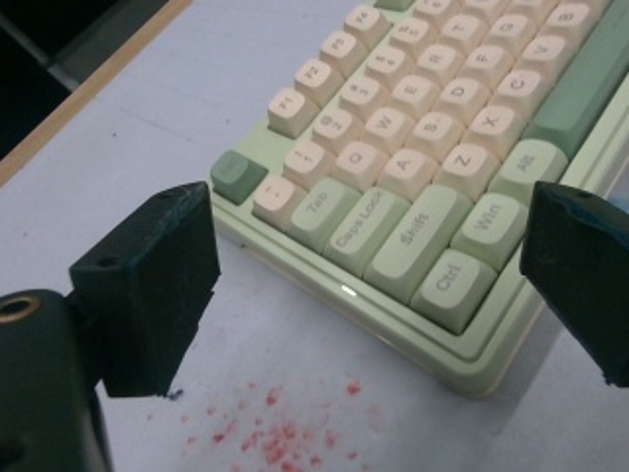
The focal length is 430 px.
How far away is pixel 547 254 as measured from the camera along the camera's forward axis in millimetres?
90

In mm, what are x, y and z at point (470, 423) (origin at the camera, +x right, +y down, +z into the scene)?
(48, 58, 127)

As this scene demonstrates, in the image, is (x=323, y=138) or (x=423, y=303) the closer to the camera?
(x=423, y=303)

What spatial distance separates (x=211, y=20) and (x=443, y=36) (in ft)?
0.805

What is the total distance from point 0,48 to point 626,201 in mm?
1657

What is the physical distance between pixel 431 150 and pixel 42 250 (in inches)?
9.80

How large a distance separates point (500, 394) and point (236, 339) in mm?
104

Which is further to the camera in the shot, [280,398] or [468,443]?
[280,398]

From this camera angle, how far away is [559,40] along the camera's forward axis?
0.150 metres

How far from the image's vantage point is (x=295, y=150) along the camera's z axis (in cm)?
17.2

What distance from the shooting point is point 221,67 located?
1.012 feet

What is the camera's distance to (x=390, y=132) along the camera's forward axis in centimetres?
16.2

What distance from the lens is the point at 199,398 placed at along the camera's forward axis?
0.568 ft

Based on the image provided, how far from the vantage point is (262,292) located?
0.188 m

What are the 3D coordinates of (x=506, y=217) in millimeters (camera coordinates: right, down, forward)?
(58, -6, 126)

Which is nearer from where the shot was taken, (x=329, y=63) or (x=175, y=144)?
(x=329, y=63)

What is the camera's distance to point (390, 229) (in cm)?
14.4
